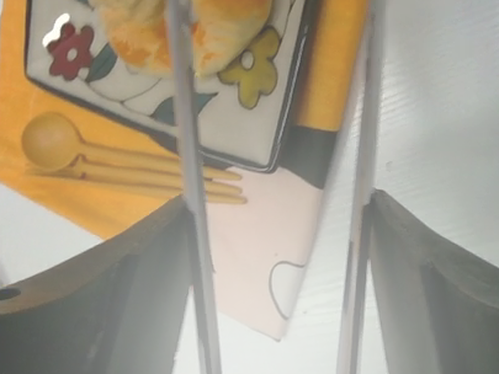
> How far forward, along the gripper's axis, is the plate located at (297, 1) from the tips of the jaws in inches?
5 inches
